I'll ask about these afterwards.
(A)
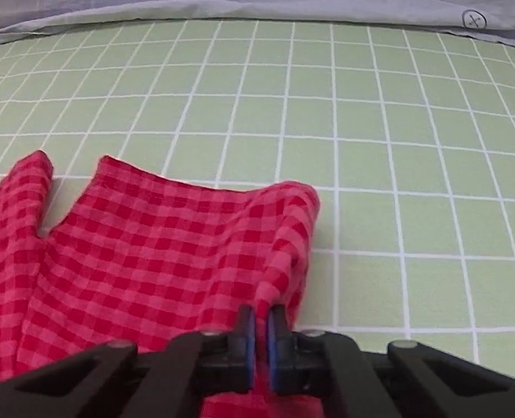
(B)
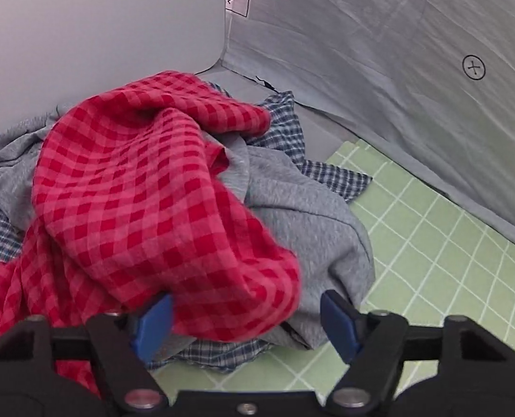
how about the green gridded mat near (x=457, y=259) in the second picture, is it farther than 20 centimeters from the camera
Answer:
yes
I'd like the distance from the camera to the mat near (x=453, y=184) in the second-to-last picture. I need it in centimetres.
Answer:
26.1 centimeters
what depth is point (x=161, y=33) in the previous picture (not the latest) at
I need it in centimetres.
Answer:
40.7 centimeters
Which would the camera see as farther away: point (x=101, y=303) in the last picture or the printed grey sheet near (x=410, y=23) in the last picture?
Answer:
the printed grey sheet near (x=410, y=23) in the last picture
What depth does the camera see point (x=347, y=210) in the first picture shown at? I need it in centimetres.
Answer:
25.2 centimeters
